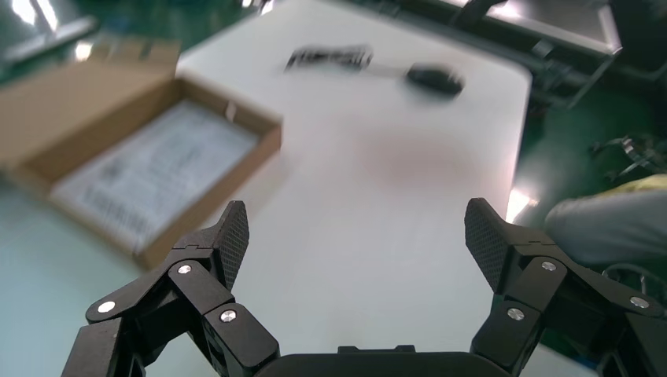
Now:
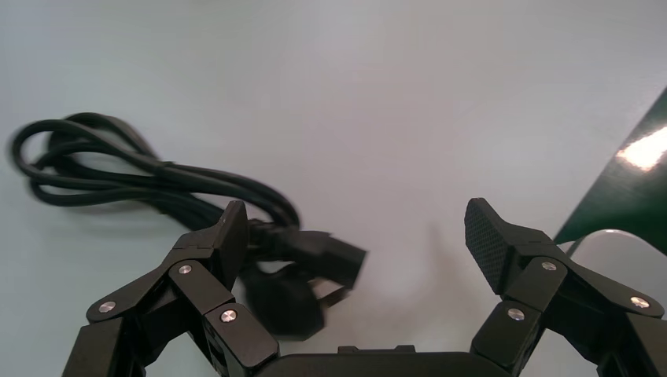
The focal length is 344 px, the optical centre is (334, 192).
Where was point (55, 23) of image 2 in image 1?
out of view
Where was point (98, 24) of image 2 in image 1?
out of view
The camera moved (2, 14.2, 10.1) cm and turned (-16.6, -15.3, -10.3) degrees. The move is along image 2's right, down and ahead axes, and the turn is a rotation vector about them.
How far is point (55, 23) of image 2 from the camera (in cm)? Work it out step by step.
In image 1: out of view, so can't triangulate
Depth ≈ 79.0 cm
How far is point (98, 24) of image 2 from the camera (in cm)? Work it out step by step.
In image 1: out of view, so can't triangulate
Depth ≈ 79.4 cm
